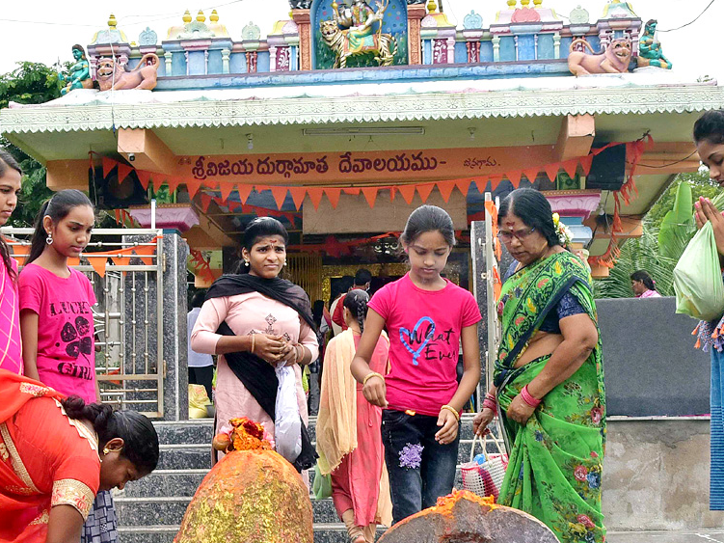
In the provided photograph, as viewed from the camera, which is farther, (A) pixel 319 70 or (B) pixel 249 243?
(A) pixel 319 70

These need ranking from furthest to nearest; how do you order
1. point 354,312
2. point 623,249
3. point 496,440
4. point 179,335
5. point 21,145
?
point 623,249 > point 21,145 > point 179,335 > point 496,440 > point 354,312

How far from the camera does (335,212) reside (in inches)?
502

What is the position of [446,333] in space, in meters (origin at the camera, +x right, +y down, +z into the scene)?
(0.40, 0.29, 4.77)

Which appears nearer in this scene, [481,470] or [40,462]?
[40,462]

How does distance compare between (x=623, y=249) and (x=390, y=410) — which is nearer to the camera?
(x=390, y=410)

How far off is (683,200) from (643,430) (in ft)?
21.0

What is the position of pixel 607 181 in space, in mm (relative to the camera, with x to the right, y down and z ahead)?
(2858, -1039, 11930)

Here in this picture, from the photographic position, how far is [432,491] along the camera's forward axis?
476cm

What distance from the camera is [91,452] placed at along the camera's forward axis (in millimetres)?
3132

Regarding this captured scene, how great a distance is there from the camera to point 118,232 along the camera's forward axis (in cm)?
941

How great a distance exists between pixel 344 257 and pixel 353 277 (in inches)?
12.0

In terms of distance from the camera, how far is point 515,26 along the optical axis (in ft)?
40.9

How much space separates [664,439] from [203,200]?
6.60m

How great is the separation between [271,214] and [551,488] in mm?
9615

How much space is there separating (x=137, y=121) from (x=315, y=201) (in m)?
2.45

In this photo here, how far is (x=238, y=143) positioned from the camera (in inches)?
470

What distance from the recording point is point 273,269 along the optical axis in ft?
16.1

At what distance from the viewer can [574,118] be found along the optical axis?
1096cm

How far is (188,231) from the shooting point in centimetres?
1314

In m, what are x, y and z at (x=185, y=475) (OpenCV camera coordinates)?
(-1.35, 1.56, 7.73)

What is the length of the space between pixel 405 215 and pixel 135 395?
15.6 ft

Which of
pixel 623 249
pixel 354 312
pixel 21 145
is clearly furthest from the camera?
pixel 623 249
